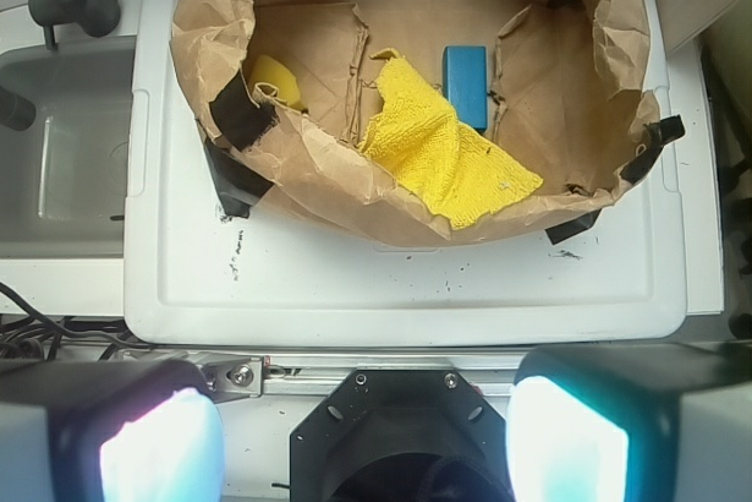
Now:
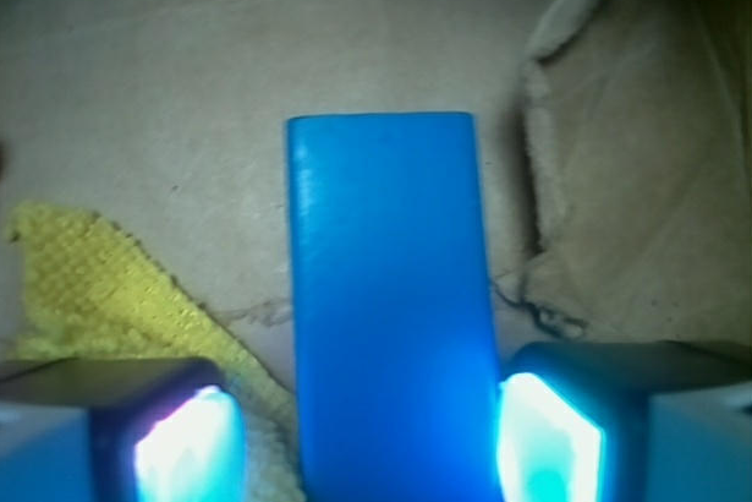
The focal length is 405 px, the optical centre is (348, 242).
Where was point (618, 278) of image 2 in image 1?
[513, 92]
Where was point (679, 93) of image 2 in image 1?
[541, 51]
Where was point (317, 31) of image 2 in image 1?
[451, 22]
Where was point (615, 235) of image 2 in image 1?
[514, 82]
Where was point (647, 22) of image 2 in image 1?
[536, 31]
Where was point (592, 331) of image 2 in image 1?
[504, 102]
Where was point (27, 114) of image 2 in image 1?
[376, 28]
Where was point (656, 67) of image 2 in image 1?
[535, 43]
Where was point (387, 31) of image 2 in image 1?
[468, 25]
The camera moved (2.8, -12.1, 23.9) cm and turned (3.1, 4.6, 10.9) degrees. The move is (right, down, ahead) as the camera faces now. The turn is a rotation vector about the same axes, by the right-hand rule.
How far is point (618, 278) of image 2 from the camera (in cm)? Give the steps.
In image 1: (513, 92)
Lens distortion: too large to triangulate
Depth ≈ 7.0 cm
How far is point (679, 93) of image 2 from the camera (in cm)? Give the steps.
In image 1: (541, 51)
Lens distortion: too large to triangulate
Depth ≈ 7.3 cm
